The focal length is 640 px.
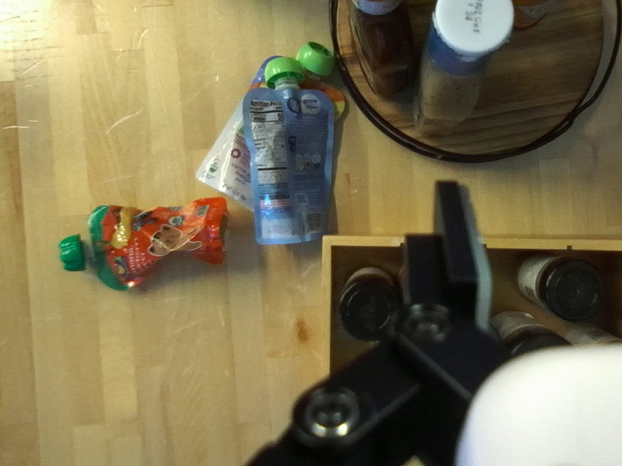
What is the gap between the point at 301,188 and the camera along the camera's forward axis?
1.779ft

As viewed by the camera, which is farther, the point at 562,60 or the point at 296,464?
the point at 562,60

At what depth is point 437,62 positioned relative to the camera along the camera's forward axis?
36.8 cm

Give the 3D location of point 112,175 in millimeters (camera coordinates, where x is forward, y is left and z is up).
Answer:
(576, 170, 51)

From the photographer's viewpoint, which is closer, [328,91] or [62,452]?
[328,91]

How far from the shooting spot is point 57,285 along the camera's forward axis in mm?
583

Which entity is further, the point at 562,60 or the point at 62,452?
the point at 62,452

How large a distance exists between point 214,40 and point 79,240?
0.203 meters

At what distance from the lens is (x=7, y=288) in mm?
587

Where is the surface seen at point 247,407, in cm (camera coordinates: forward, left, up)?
(57.3, 5.3, -15.1)

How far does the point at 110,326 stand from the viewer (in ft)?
1.905

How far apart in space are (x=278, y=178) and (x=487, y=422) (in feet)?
1.462

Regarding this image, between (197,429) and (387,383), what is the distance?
50.2 centimetres

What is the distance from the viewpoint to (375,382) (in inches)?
4.34

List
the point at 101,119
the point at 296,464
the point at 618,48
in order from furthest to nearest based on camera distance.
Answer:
the point at 101,119 → the point at 618,48 → the point at 296,464

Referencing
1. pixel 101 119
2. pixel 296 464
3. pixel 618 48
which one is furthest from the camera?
pixel 101 119

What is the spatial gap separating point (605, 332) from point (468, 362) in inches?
17.90

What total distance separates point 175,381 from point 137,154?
20.0 cm

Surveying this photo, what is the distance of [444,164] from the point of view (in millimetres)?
550

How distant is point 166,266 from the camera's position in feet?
1.884

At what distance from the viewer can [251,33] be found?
0.561m

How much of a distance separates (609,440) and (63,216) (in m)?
0.565

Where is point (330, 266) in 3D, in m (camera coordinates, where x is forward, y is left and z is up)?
(0.509, -0.016, -0.026)
